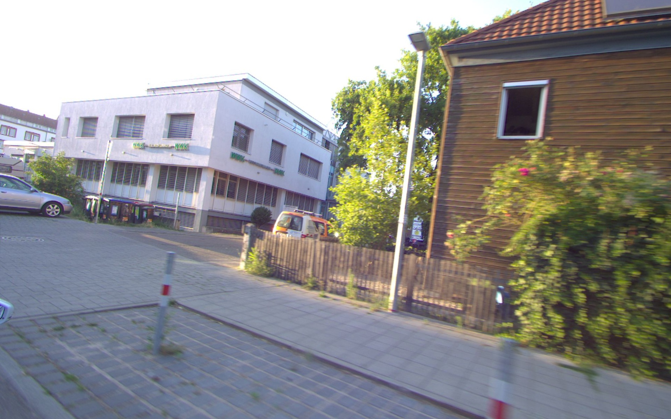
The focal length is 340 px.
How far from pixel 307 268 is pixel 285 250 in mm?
649

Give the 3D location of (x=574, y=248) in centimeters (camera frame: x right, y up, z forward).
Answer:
(352, -43, 511)

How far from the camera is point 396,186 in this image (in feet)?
37.7

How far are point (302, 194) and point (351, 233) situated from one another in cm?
2053

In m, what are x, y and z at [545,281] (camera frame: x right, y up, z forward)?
(3.05, -0.88, 5.05)

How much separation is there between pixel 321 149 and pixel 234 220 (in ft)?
38.9

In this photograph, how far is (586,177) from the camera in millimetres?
5035

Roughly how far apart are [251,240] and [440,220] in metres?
4.69

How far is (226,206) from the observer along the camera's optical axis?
24.6 metres

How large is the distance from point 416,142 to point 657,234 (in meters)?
3.59

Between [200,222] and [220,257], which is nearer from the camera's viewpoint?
[220,257]

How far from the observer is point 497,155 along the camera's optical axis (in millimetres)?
8099

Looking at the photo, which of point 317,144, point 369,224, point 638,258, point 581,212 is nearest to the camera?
point 638,258

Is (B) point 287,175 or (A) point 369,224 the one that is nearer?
(A) point 369,224

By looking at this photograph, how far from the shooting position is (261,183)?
89.2 ft

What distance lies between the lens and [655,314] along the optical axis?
4.44m

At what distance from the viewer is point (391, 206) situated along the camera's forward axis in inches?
412

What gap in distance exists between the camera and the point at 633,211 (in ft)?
15.8

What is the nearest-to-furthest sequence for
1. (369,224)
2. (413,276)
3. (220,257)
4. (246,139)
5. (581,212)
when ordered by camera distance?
(581,212) < (413,276) < (220,257) < (369,224) < (246,139)

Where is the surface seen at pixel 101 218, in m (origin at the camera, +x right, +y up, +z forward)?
(-10.06, 0.02, 14.71)

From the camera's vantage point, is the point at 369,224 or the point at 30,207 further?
the point at 30,207

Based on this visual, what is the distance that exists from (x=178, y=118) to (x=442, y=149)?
21103mm

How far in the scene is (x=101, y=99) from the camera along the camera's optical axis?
2793 centimetres
